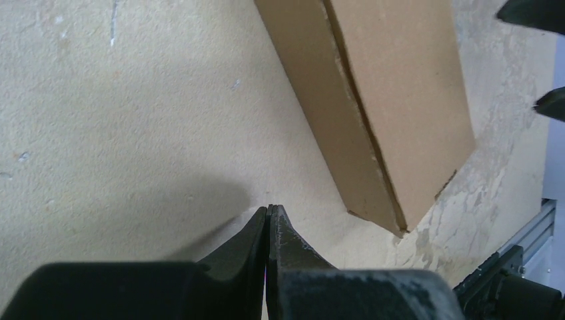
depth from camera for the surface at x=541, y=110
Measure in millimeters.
Maybe 142 mm.
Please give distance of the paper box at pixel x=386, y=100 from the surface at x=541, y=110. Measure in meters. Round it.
The distance is about 0.08 m.
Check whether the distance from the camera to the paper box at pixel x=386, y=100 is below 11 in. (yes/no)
yes
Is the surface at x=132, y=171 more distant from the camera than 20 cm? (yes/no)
no
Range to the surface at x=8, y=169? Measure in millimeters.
It's about 101 mm away.
